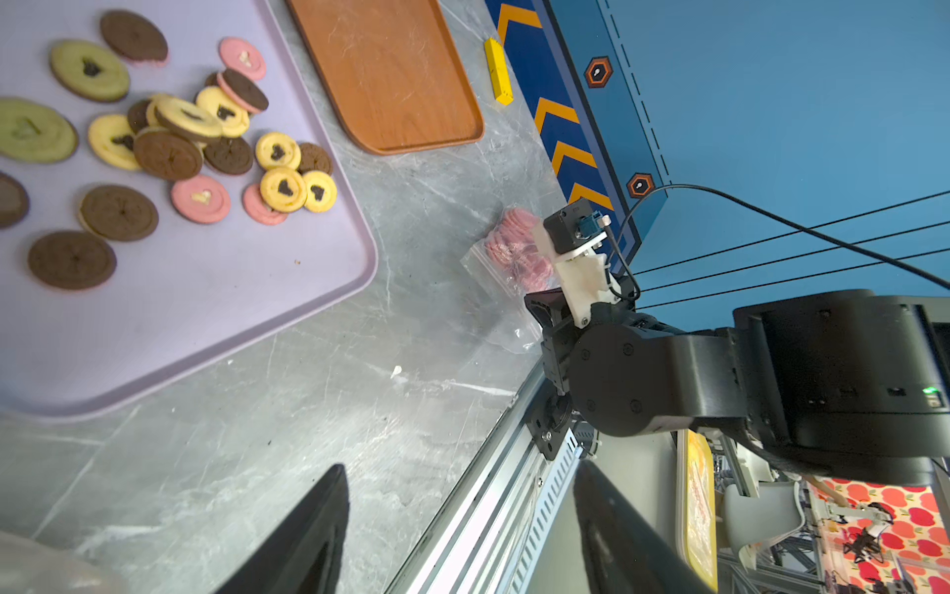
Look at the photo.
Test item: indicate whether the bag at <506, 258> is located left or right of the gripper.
Right

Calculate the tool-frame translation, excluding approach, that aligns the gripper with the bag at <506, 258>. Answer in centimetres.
Right 4.9 centimetres, down 5.5 centimetres

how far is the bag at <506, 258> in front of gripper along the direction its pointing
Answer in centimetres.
Approx. 30.3 centimetres

